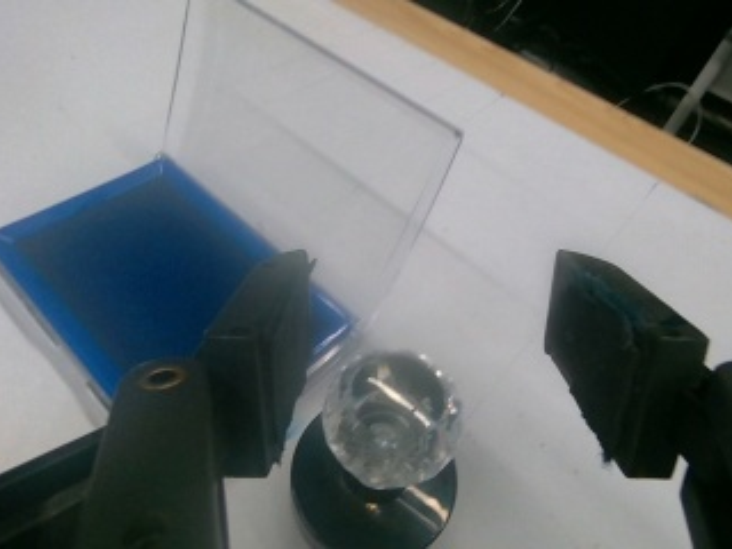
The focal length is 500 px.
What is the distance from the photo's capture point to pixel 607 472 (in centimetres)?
18.4

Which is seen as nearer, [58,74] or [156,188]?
[156,188]

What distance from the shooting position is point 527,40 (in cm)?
181.5

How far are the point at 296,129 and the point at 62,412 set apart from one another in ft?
0.44

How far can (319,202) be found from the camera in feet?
0.67

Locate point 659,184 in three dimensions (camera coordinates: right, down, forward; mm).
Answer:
(185, -57, 303)

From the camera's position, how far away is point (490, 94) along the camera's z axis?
347 millimetres

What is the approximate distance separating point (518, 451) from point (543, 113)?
0.913 ft

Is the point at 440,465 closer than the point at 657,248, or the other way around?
the point at 440,465

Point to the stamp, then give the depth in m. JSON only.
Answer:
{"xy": [387, 440], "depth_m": 0.116}

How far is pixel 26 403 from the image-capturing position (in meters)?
0.18

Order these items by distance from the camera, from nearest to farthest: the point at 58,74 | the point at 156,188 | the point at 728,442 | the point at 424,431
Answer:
the point at 728,442 < the point at 424,431 < the point at 156,188 < the point at 58,74

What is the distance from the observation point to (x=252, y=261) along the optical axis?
0.21 metres

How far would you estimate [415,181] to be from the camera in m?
0.17

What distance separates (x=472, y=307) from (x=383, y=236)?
2.61 inches

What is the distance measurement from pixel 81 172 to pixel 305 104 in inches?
5.37

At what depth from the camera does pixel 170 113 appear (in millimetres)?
294

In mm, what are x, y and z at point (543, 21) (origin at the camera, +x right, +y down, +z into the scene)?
(648, -923, 1774)
